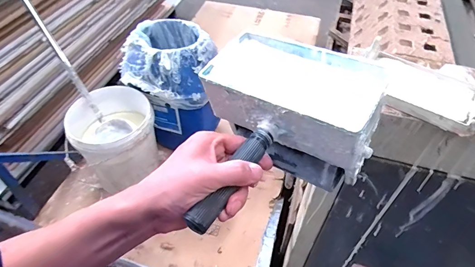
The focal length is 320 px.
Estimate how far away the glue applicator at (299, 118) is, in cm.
35.6
